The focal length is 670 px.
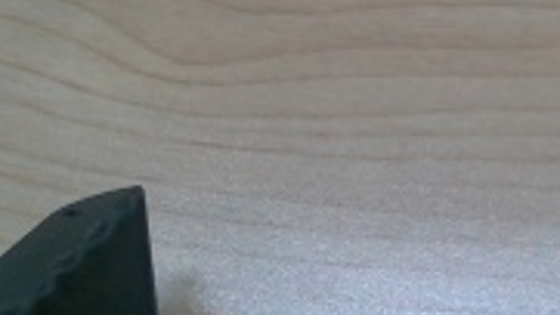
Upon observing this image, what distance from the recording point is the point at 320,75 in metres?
0.125

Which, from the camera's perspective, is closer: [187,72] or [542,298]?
[542,298]

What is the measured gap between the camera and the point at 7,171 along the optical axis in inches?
4.82

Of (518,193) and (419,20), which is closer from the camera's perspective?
(518,193)

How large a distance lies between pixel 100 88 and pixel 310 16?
0.042 metres

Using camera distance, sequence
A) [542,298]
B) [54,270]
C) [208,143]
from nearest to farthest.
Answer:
[54,270] < [542,298] < [208,143]

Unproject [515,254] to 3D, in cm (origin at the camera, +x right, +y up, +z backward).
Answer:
(3.7, -1.5, -10.3)

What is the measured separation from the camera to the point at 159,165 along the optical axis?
0.392ft

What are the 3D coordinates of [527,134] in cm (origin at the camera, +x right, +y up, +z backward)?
(4.3, 0.4, -11.4)

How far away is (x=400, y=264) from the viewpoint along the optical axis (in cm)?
10.5

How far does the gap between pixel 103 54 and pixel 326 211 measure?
54 mm

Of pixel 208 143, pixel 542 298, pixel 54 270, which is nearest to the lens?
pixel 54 270

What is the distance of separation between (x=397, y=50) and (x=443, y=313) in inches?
2.03

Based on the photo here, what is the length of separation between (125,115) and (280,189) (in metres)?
0.032

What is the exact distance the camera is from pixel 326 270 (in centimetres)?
10.6

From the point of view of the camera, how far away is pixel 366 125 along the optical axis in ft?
0.389

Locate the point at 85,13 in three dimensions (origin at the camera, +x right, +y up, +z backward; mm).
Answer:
(-38, 28, -139)

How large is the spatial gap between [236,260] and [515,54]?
0.064m

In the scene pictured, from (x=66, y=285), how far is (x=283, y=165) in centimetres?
5.2

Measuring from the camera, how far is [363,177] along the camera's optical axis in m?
0.113

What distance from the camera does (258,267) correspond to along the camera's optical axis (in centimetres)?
10.7

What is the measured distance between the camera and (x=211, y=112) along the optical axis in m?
0.124
